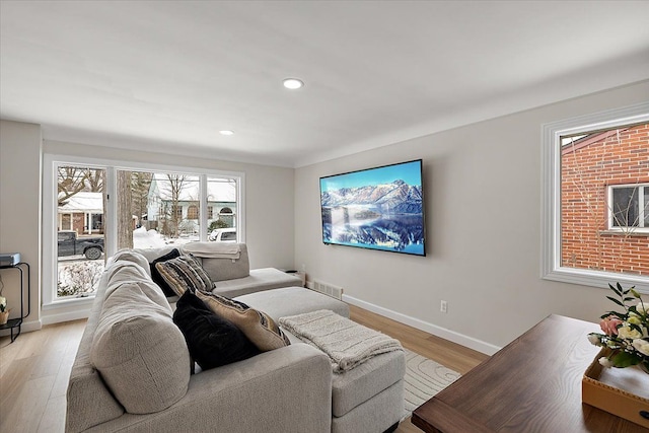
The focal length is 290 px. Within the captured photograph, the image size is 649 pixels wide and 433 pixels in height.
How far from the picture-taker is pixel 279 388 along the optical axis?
1.25 m

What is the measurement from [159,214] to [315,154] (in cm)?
249

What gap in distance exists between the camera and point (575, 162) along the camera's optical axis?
2.31m

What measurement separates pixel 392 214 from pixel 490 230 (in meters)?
1.04

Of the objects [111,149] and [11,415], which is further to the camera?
[111,149]

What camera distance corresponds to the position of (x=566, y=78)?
6.97 ft

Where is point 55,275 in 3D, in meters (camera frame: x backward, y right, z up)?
(-3.52, -3.25, -0.71)

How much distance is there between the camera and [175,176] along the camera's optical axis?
14.2ft

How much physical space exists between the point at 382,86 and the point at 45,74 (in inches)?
95.7

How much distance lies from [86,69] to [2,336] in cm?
309

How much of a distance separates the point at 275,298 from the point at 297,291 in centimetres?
28

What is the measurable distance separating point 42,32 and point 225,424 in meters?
2.19

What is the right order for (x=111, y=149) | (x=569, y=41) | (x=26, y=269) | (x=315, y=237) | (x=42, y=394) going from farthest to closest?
(x=315, y=237), (x=111, y=149), (x=26, y=269), (x=42, y=394), (x=569, y=41)

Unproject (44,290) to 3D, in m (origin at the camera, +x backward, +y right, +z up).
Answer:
(-3.41, -3.29, -0.87)

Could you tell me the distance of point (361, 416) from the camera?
1.56m

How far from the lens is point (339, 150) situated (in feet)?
14.1

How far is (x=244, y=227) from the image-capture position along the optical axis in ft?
15.8

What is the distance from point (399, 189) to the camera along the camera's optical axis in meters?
3.33

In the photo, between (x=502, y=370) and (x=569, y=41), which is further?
(x=569, y=41)

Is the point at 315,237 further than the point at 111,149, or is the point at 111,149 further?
the point at 315,237

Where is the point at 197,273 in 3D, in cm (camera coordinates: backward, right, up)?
(-310, -136, -61)

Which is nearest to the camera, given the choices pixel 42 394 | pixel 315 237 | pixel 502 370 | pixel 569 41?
pixel 502 370

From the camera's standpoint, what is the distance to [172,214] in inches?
169
